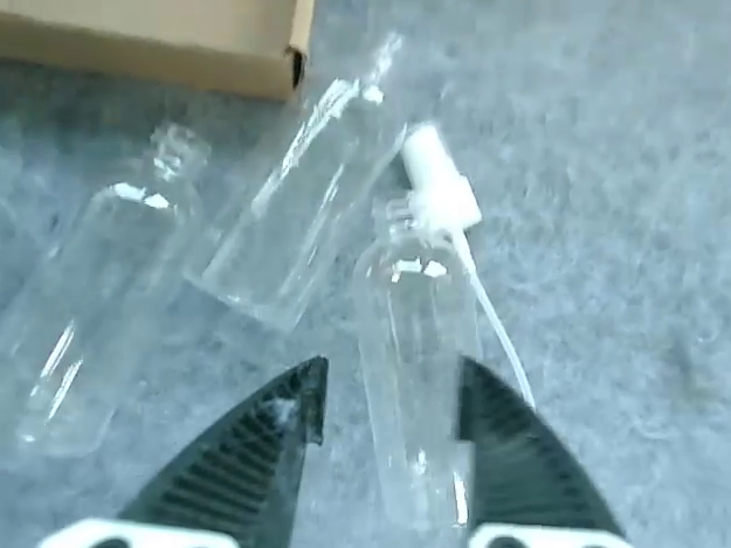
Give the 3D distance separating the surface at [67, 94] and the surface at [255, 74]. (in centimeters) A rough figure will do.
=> 7 centimeters
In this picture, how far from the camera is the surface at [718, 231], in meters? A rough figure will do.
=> 0.21 meters
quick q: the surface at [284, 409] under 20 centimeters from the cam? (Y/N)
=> Y
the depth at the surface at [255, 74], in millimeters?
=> 182 millimeters
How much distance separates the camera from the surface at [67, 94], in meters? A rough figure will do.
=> 0.20 meters
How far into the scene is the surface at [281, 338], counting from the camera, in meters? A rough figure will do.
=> 0.20 meters
